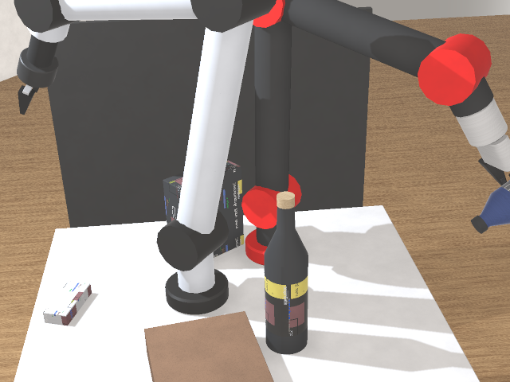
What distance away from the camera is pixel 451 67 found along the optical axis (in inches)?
44.24

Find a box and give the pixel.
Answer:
(67, 303)

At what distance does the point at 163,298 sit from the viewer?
1466 mm

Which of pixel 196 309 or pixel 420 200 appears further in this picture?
pixel 420 200

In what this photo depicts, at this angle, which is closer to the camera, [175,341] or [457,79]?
[457,79]

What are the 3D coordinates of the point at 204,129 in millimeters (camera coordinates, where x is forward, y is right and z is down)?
(1228, -85, -104)

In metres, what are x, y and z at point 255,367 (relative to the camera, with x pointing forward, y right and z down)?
(1.192, 0.001, 0.288)

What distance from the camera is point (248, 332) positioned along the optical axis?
4.177ft

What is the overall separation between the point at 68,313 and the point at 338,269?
1.828 ft

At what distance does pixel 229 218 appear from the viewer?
1583mm

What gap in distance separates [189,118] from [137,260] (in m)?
0.45

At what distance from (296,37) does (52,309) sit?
88.3 cm

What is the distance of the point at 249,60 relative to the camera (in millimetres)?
1823

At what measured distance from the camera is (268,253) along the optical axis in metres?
1.24

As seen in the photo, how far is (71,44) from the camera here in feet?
5.77

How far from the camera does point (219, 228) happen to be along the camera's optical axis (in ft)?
4.57

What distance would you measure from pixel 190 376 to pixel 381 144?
8.905ft

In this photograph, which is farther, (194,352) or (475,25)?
(475,25)
